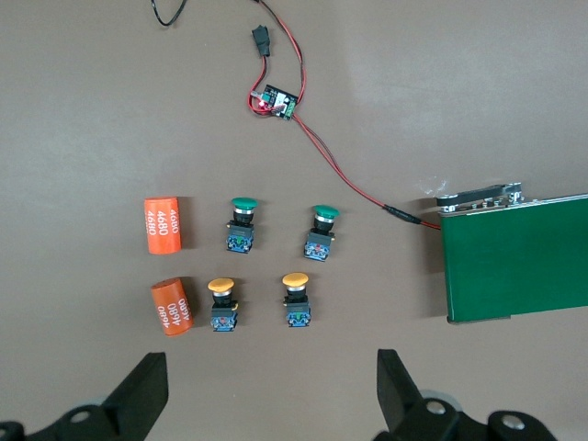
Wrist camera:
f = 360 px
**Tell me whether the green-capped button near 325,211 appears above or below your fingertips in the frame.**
above

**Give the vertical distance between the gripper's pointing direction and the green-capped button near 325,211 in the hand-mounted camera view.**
up: 5.0cm

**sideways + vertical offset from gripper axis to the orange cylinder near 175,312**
left: 17.4cm, down: 10.4cm

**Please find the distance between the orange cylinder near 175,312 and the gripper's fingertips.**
41.7cm

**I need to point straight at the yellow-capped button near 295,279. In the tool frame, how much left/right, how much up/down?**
right: 0.7cm, down: 5.3cm

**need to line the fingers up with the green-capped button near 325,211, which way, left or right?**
right

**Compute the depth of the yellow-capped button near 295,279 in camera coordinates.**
53.4cm

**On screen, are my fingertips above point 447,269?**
no

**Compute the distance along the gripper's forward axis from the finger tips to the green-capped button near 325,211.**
35.1cm

